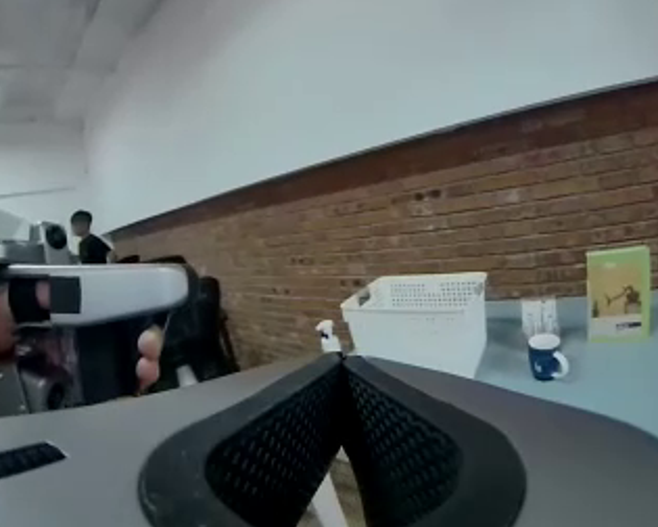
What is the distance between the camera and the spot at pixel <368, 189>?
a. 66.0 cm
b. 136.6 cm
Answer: b.
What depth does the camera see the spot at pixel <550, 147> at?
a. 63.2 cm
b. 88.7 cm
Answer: b.
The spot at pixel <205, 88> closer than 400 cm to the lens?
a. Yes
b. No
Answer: a.
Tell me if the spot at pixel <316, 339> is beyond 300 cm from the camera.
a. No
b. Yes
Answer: a.
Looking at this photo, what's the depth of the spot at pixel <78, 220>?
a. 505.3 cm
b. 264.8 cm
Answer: b.
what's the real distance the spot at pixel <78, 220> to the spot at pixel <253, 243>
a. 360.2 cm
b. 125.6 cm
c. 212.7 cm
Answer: c.
